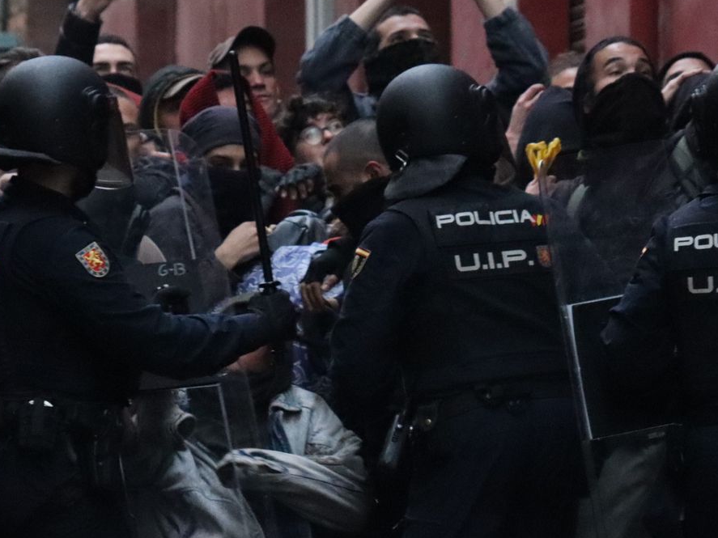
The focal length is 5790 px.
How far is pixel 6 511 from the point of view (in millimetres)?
13376

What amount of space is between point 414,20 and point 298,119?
69cm

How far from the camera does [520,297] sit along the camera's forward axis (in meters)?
14.2

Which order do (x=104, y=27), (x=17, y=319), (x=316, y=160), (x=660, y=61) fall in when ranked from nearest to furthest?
(x=17, y=319)
(x=316, y=160)
(x=660, y=61)
(x=104, y=27)

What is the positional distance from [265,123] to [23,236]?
463 centimetres

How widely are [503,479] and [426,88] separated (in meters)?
1.05

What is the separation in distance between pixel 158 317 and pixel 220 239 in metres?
2.37

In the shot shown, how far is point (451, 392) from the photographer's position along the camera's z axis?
14.1 meters

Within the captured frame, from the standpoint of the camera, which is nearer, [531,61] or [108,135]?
[108,135]

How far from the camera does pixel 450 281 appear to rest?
1402 centimetres

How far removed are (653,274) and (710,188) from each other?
254mm

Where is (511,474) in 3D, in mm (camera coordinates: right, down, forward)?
(371, 498, 14024)

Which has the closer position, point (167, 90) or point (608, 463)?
point (608, 463)

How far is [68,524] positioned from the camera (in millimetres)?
13450

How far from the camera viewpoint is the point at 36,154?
13.6 meters

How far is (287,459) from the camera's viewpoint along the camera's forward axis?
48.4ft

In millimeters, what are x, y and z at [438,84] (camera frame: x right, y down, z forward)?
(197, -459, 14389)

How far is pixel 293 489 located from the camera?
14.7 meters

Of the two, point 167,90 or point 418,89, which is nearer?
point 418,89

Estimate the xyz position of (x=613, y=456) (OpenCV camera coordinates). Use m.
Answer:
(0.64, 0.47, 14.62)

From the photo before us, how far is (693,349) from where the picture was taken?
43.2 ft

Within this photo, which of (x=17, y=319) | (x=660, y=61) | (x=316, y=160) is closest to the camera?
(x=17, y=319)

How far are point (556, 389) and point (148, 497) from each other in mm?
1110
